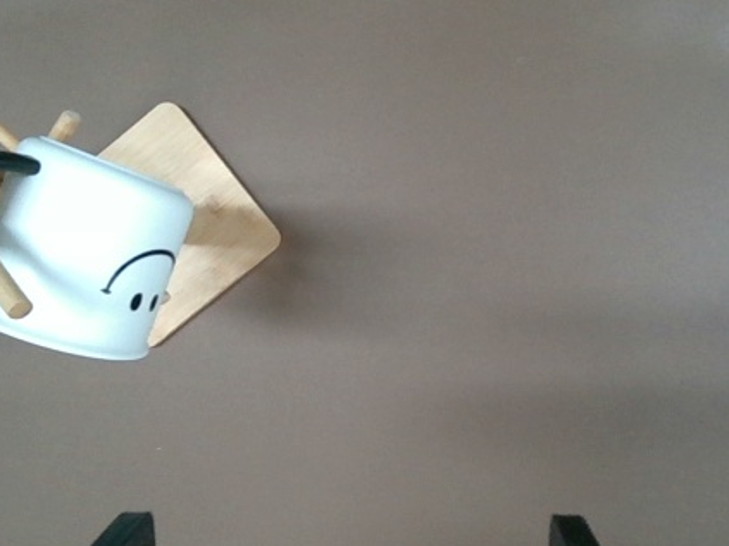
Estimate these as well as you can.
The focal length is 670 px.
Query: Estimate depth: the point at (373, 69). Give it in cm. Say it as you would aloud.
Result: fifty-nine centimetres
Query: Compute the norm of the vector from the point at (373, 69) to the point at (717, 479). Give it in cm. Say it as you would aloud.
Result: forty-eight centimetres
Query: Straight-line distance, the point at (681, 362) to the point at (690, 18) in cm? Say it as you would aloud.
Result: thirty centimetres
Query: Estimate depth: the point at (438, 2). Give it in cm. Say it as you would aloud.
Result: fifty-nine centimetres
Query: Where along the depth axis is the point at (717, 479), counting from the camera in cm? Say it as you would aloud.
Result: fifty-seven centimetres
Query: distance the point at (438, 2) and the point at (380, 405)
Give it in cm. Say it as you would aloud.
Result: thirty-six centimetres
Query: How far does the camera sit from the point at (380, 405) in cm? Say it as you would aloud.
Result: fifty-nine centimetres
